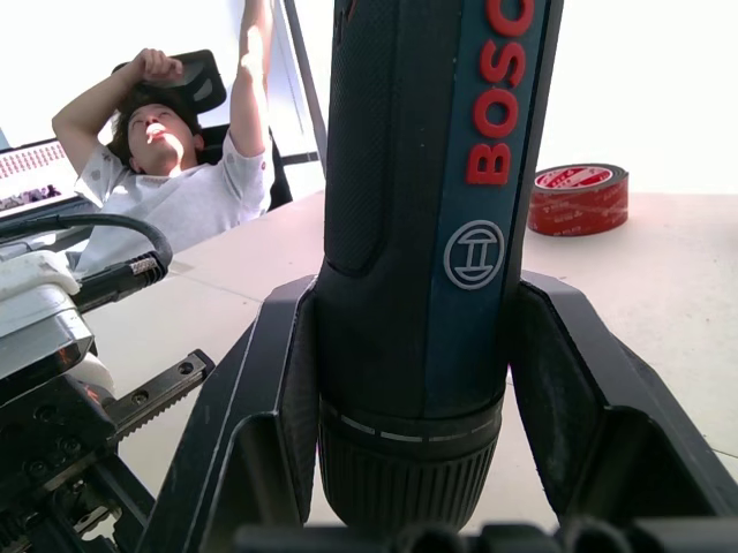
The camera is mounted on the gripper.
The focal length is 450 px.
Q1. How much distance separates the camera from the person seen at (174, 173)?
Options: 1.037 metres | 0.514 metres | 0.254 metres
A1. 1.037 metres

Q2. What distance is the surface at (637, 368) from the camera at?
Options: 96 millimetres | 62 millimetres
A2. 62 millimetres

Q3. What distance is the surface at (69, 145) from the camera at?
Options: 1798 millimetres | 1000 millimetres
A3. 1000 millimetres

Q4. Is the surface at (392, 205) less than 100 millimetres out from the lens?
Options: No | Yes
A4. Yes

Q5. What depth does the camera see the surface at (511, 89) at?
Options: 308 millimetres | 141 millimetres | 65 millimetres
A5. 65 millimetres

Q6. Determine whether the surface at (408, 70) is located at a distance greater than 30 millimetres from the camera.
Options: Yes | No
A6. Yes

